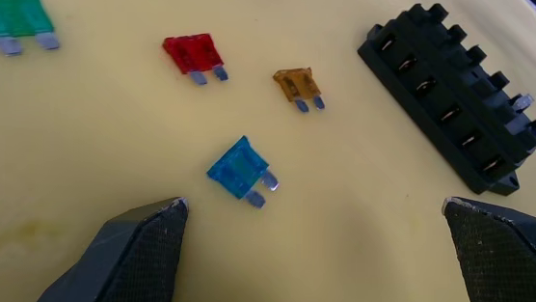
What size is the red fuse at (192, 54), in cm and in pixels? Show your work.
Real size ≈ 1.8 cm
Opposite edges: (184, 36), (206, 83)
Size in the image = √((206 - 184)² + (83 - 36)²) = 52 px
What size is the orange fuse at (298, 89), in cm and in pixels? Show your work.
Real size ≈ 1.8 cm
Opposite edges: (290, 69), (308, 111)
Size in the image = √((308 - 290)² + (111 - 69)²) = 46 px
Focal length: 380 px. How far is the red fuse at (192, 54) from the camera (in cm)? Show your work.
Distance = focal length × real size / size in the image = 380 × 1.8 / 52 = 13.2 cm
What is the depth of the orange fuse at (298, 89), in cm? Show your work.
Distance = focal length × real size / size in the image = 380 × 1.8 / 46 = 14.9 cm
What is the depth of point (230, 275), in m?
0.10
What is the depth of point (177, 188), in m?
0.10
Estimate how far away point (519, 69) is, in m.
0.34
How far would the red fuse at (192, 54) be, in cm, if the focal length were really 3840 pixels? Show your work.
Distance = focal length × real size / size in the image = 3840 × 1.8 / 52 = 132.9 cm
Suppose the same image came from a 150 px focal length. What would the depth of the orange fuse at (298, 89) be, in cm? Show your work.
Distance = focal length × real size / size in the image = 150 × 1.8 / 46 = 5.9 cm
